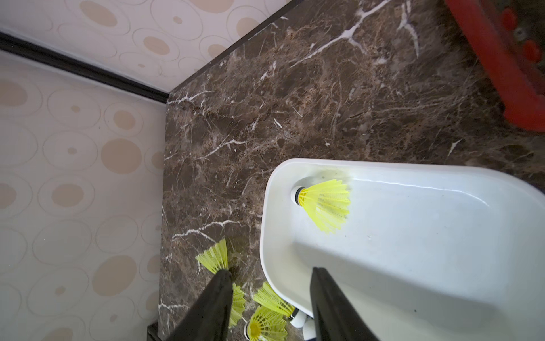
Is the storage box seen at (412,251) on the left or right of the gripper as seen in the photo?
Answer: Going by the photo, right.
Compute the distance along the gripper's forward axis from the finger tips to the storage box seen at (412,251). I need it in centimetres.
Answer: Close to 8.9 centimetres.
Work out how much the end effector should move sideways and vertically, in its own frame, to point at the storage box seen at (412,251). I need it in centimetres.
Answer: Move the gripper 15.4 centimetres to the right and 8.1 centimetres down.
